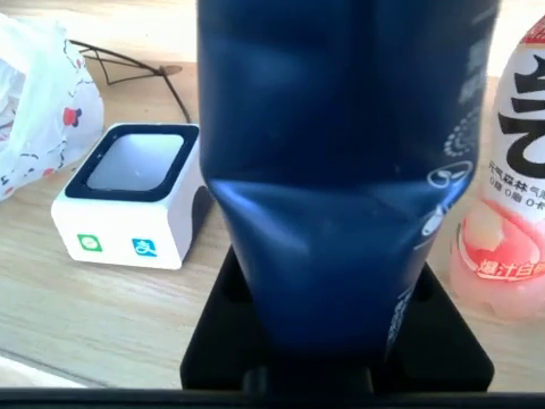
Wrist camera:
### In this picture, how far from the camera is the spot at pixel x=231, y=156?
About 5.5 centimeters.

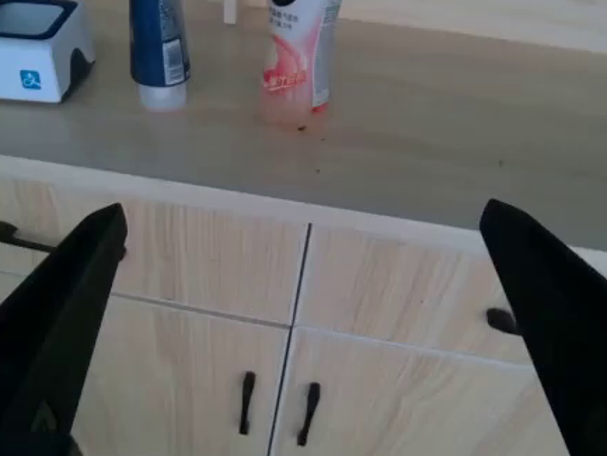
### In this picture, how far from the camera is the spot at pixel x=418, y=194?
About 39.6 centimeters.

